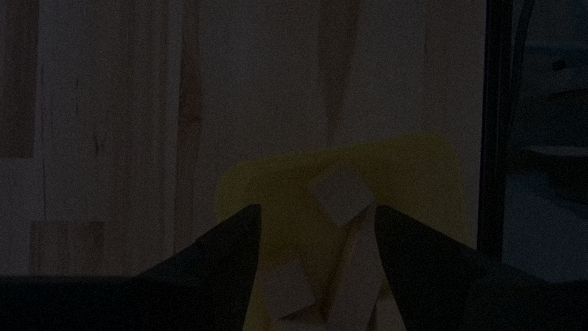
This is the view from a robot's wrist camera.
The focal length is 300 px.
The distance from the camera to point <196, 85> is 0.197 meters.
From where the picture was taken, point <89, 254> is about 0.189 meters away.
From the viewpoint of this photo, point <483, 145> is 0.229 meters away.
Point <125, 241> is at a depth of 0.192 meters.
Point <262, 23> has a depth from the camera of 0.203 meters.
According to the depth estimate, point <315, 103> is 0.209 meters from the camera.
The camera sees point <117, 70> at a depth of 0.190 meters.
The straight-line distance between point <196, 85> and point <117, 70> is 0.050 meters.
